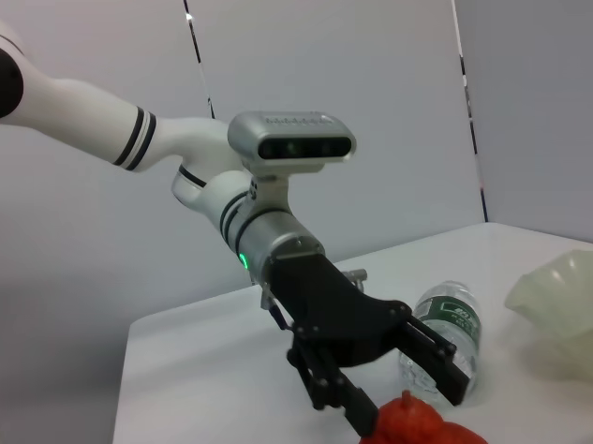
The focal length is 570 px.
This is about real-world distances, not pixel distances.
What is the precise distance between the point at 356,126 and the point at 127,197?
0.366 metres

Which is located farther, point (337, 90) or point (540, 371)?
point (337, 90)

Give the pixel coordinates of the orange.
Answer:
[422,425]

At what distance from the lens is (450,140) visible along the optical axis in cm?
92.8

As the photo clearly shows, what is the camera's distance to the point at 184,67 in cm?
83.3

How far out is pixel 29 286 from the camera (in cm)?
82.6

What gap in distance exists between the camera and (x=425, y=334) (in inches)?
13.95

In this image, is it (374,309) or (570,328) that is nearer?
(374,309)

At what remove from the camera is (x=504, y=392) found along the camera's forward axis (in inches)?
17.15

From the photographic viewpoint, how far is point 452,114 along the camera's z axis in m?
0.922

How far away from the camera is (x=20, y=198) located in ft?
2.650

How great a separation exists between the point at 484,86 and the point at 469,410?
588mm

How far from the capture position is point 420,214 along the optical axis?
3.085 feet

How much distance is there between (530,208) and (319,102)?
35.2cm

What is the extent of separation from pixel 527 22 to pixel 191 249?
0.569 m

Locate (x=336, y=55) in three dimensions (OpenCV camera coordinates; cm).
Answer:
(6.2, -25.6, 87.4)

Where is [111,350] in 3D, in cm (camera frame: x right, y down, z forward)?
(-28.1, 19.5, 86.7)

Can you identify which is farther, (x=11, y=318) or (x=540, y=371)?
(x=11, y=318)
